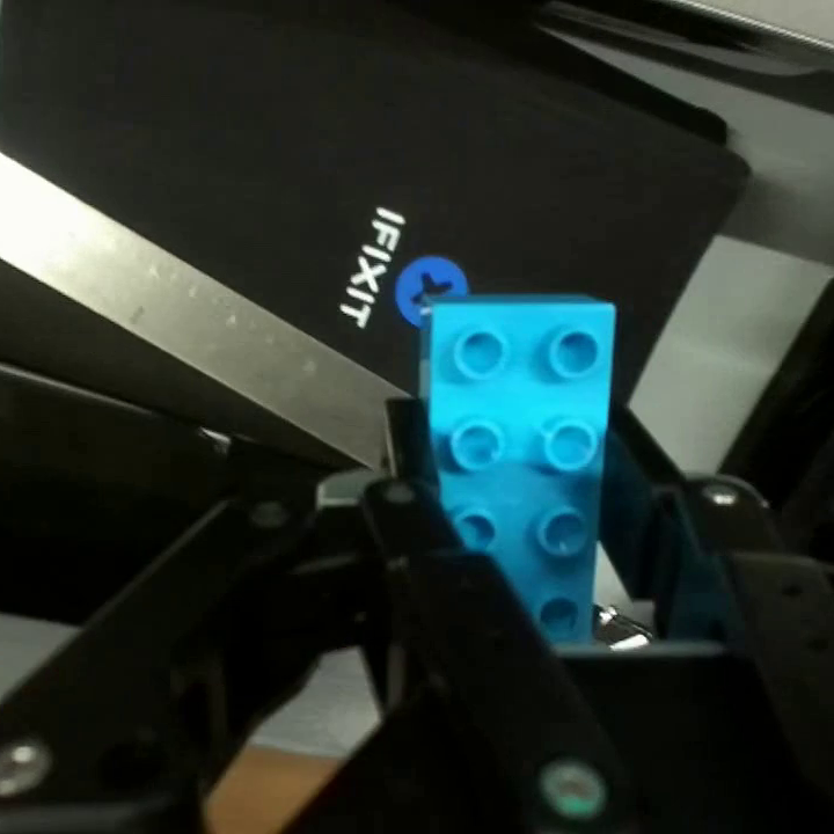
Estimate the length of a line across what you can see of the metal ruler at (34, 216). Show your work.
Actual size: about 2.7 cm
Endpoints: (8, 262), (54, 184)
Size in pixels = sqrt((54 - 8)^2 + (262 - 184)^2) = 91 px
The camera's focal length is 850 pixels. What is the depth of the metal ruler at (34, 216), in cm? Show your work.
Distance from the camera = focal length * actual size / size in pixels = 850 * 2.7 / 91 = 25.2 cm
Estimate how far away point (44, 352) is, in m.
0.259
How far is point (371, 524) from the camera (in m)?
0.123
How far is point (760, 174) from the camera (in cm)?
27.7
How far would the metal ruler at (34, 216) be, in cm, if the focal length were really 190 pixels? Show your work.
Distance from the camera = focal length * actual size / size in pixels = 190 * 2.7 / 91 = 5.6 cm
